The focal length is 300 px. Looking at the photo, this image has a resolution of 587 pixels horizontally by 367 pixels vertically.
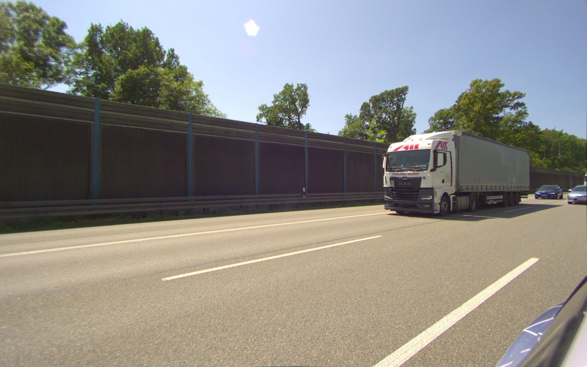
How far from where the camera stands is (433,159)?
43.7 feet

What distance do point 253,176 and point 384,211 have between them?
743 centimetres

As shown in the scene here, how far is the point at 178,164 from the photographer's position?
48.2ft

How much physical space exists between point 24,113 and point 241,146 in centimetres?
924

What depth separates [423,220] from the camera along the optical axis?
11865mm

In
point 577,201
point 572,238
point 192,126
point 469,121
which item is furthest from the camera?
point 469,121

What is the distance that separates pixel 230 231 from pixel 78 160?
24.6 feet

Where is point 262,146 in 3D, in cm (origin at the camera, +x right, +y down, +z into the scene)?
(-159, -192, 1806)

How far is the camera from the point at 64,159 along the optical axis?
11.8m

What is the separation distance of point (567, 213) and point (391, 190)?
894 cm

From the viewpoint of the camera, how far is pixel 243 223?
11.2 meters

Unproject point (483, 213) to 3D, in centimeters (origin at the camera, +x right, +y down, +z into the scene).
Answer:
(963, 157, 1510)

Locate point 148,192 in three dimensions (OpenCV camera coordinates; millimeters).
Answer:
(-6390, 553, 13758)

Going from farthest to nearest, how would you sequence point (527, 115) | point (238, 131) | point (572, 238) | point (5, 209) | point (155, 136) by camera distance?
point (527, 115) > point (238, 131) > point (155, 136) > point (5, 209) > point (572, 238)

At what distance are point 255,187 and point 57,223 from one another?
9.40 metres

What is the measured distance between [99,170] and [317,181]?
12.9 meters

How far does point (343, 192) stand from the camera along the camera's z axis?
68.6 feet

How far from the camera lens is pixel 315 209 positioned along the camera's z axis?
17.1 metres

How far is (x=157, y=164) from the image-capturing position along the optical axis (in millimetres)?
14074

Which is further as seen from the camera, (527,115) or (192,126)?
(527,115)

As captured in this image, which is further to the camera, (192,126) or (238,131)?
(238,131)

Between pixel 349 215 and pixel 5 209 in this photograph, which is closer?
pixel 5 209

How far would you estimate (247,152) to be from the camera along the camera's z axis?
17310 millimetres
